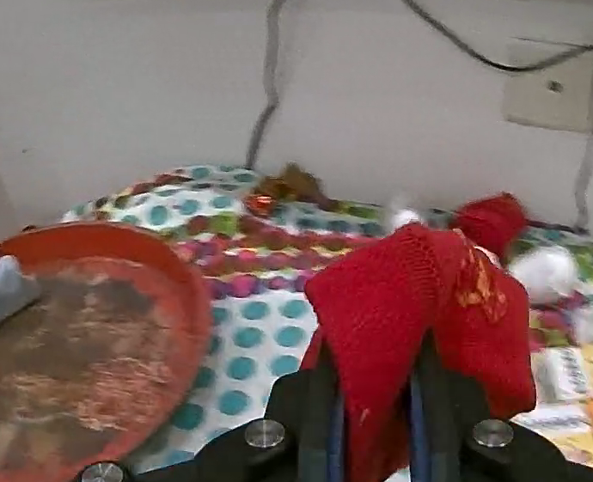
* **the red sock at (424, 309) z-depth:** 0.10m.
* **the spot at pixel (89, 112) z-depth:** 0.71m.
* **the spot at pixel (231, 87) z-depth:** 0.60m.
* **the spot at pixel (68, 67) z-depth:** 0.68m.
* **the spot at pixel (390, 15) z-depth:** 0.48m.
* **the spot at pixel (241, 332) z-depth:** 0.44m.
